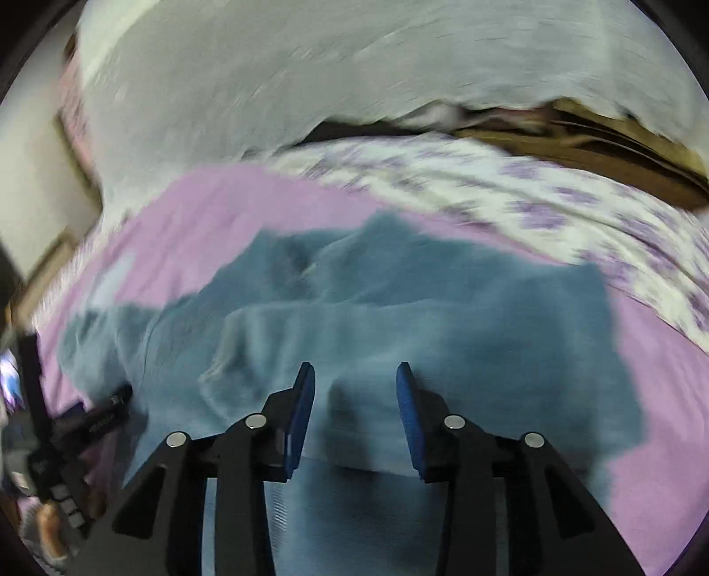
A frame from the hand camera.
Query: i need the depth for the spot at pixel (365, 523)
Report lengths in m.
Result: 0.103m
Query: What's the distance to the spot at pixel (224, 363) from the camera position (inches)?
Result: 7.0in
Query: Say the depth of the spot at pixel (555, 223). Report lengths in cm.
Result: 20.9cm
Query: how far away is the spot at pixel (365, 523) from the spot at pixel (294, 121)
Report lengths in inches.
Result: 25.4in
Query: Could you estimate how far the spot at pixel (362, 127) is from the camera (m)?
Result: 0.465m
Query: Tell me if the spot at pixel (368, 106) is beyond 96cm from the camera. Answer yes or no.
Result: no
